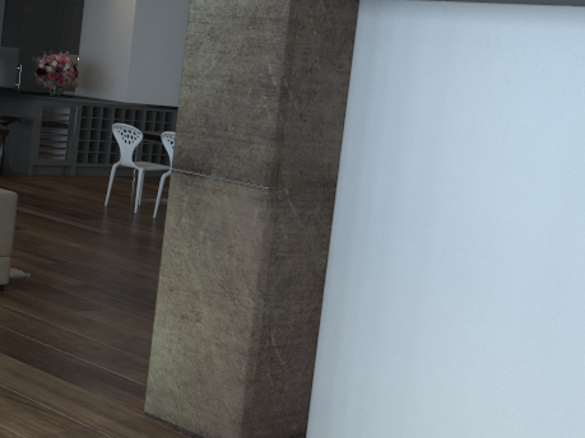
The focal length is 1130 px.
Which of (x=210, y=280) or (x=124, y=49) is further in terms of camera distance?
(x=124, y=49)

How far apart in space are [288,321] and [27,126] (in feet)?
30.1

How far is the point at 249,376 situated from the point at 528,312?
1019 millimetres

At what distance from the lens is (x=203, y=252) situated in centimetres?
432

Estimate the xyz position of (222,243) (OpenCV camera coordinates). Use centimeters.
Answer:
(-26, 9, 426)

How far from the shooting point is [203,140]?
4.31 meters

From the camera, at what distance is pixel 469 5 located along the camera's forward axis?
4044 millimetres

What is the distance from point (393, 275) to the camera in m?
4.27

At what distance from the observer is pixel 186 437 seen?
14.4ft

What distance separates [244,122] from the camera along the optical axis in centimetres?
418

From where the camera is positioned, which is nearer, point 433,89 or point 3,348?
point 433,89

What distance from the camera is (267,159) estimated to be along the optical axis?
411 cm

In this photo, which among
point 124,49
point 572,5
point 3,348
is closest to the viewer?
point 572,5

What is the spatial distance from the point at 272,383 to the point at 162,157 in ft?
34.7

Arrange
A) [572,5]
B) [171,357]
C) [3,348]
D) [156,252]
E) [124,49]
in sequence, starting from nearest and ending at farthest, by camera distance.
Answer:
[572,5] < [171,357] < [3,348] < [156,252] < [124,49]

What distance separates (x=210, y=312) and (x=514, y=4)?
5.13 ft

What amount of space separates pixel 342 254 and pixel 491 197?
0.67 metres

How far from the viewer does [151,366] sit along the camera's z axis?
14.8ft

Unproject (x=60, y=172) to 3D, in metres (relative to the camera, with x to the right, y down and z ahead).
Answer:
(-2.77, -0.55, 13.34)

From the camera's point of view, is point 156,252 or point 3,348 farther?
point 156,252

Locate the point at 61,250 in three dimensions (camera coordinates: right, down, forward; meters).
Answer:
(-1.68, 0.23, 8.14)

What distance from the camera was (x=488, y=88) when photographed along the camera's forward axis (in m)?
4.00

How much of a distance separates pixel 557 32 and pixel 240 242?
133 centimetres
